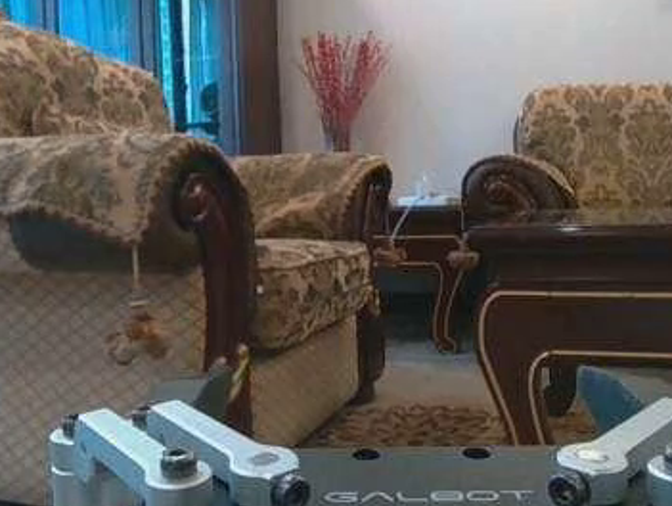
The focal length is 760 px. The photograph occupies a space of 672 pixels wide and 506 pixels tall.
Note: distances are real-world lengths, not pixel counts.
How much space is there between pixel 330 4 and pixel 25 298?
8.316 ft

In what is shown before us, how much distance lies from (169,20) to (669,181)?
220.3 centimetres

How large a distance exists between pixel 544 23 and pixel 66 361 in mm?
2557

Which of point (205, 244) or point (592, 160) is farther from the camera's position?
point (592, 160)

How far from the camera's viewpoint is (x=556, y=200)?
2.322 metres

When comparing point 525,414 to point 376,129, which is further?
point 376,129

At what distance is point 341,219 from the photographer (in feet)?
6.127

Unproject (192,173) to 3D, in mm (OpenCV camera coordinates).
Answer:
(-214, -120, 1145)

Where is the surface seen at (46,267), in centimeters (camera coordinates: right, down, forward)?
(-43.0, 2.1, 115.0)

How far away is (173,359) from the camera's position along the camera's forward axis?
4.039ft

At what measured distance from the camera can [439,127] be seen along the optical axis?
3307mm

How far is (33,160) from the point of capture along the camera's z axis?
1113mm

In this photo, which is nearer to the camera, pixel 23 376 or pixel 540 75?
pixel 23 376

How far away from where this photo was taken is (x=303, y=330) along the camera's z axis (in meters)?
1.464

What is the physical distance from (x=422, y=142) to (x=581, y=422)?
5.939 ft

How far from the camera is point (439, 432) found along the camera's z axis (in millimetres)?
1771

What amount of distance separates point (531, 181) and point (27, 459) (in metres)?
1.630

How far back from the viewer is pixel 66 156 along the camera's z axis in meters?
1.101

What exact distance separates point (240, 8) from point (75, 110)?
62.18 inches

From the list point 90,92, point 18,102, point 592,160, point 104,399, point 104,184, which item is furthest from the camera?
point 592,160

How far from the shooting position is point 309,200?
1.918m

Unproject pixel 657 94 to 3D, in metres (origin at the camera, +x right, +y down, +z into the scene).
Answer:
(1.217, -0.594, 2.763)

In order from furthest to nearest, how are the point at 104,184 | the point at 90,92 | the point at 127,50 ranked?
the point at 127,50 > the point at 90,92 > the point at 104,184
